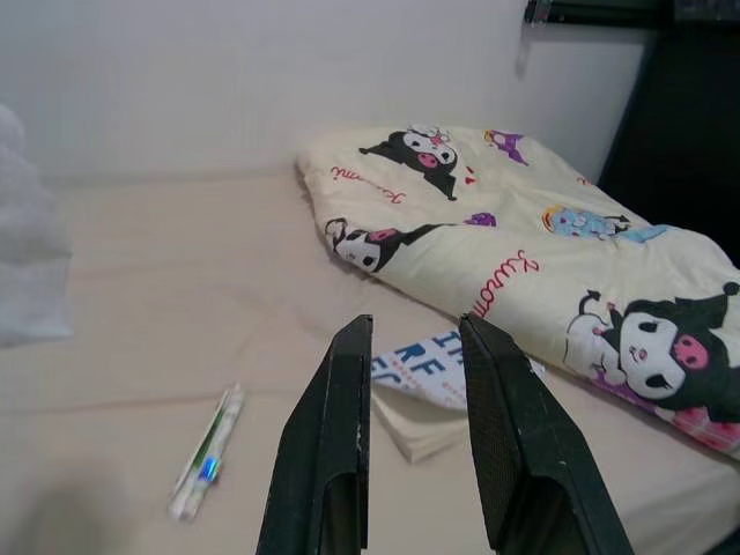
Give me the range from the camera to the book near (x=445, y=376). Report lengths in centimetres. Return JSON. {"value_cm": 57.4}
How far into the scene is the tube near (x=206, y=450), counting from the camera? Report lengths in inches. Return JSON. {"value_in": 18.9}
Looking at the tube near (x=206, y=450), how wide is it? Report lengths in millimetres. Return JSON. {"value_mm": 30}
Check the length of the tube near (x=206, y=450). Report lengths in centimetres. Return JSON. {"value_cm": 14.6}
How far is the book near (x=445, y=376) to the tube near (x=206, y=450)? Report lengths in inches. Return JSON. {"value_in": 11.1}
